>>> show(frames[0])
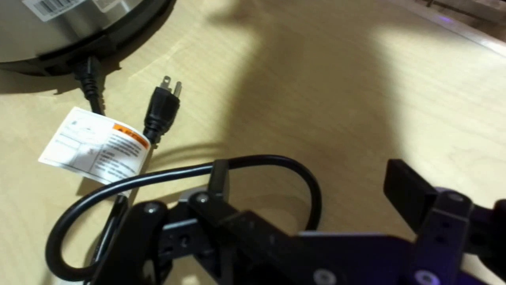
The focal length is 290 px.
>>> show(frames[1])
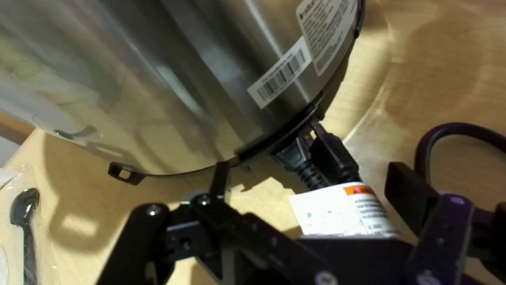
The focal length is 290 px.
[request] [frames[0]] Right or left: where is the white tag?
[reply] left
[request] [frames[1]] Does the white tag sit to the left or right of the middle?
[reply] right
